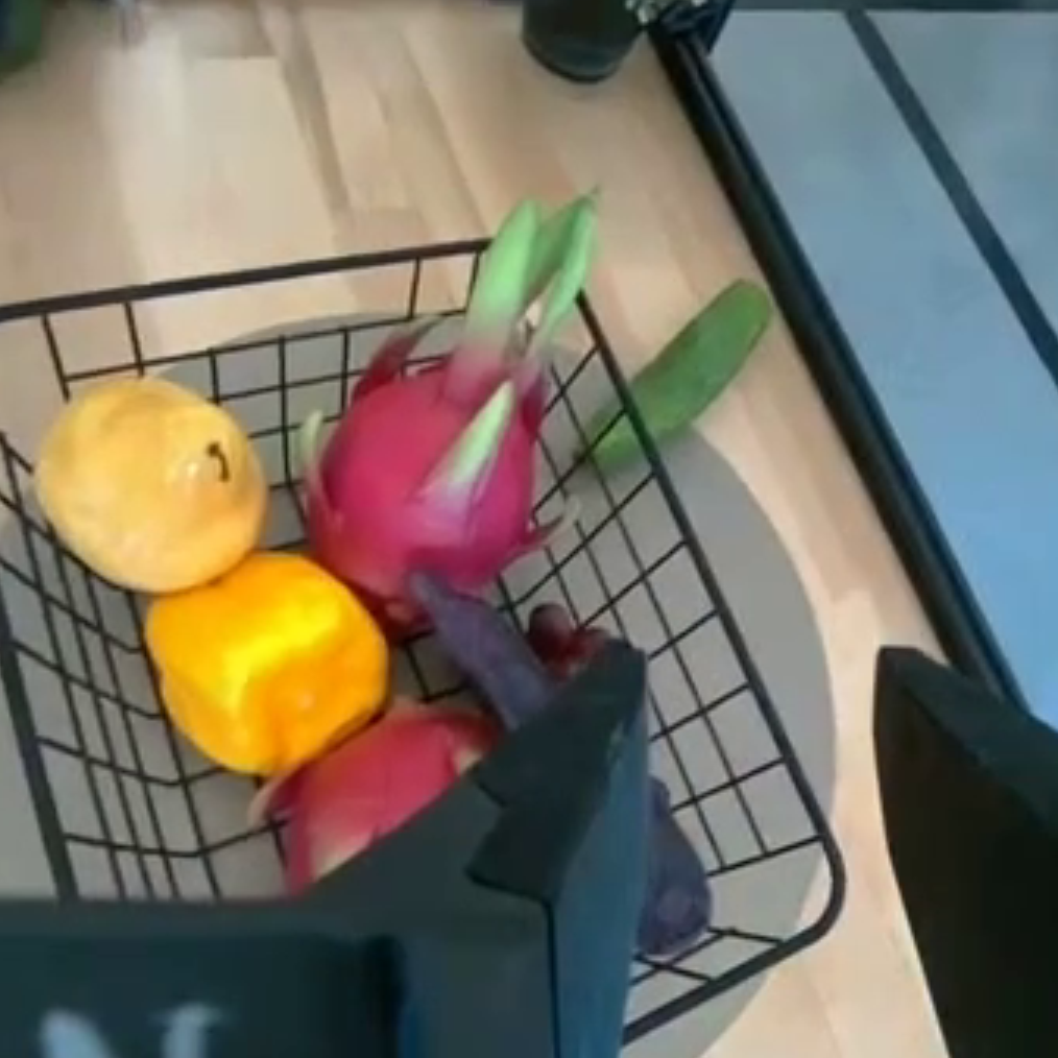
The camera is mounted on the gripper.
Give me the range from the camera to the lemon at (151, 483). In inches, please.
Approximately 13.4in.

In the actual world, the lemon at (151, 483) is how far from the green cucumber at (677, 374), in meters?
The distance is about 0.271m.

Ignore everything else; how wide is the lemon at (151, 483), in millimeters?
77mm, roughly.

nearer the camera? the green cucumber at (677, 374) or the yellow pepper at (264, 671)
The yellow pepper, it seems.

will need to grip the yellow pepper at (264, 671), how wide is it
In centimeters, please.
I'd estimate 8.2cm.

